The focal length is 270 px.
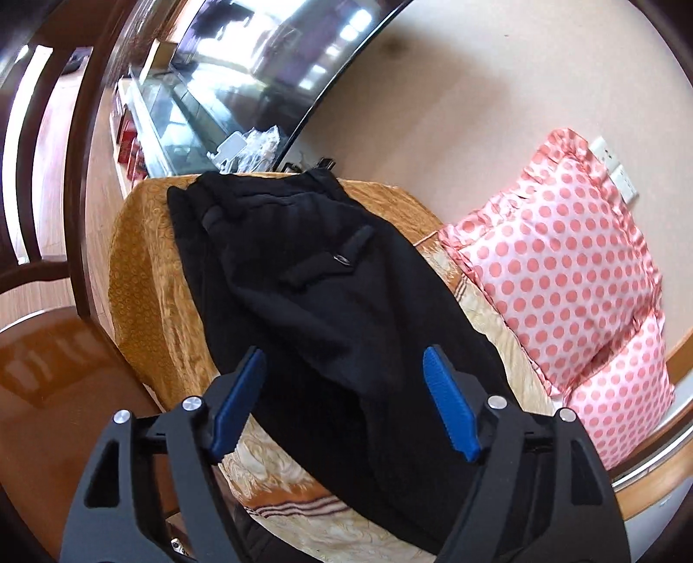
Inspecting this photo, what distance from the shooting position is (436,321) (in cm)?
23.6

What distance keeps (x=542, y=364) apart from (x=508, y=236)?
28.1cm

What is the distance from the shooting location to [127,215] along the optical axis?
16.6cm

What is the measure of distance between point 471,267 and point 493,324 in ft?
0.444

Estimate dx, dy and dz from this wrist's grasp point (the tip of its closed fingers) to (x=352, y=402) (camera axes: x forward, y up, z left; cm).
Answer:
(0.0, -2.8, -0.4)

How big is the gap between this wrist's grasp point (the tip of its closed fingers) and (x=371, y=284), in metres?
0.082

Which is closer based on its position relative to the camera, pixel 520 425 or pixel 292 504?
pixel 520 425

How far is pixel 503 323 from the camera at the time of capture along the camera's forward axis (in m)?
0.465

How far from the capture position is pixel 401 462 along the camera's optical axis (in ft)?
0.419

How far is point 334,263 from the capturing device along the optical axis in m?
0.191

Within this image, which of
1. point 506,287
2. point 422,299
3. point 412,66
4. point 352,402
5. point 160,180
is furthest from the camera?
point 412,66

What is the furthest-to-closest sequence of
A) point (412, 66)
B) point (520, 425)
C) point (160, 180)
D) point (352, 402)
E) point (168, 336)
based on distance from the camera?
point (412, 66), point (168, 336), point (160, 180), point (352, 402), point (520, 425)

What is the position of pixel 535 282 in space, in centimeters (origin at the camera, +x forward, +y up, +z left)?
(42.5, 0.2, -37.0)

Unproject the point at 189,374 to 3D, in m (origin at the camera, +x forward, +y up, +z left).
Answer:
(0.184, -0.076, 0.130)

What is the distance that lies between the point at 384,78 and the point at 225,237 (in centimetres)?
72.3

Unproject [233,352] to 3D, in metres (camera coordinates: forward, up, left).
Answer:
(0.116, -0.033, 0.053)

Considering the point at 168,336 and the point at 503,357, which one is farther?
the point at 503,357

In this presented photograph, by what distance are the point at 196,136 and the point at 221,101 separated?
0.488 feet

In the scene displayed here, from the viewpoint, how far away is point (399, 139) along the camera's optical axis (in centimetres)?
62.1

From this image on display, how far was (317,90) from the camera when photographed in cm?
51.9

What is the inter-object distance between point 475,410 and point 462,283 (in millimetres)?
391

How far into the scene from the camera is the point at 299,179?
0.256m

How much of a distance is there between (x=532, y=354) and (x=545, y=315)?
0.087 metres

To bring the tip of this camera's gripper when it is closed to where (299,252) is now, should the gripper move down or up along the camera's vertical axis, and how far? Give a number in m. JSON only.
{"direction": "up", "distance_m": 0.055}

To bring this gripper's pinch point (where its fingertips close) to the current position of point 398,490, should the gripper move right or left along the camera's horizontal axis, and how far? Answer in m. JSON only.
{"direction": "right", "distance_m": 0.030}

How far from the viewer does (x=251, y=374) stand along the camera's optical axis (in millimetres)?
92

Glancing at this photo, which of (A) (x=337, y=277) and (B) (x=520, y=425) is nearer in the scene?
(B) (x=520, y=425)
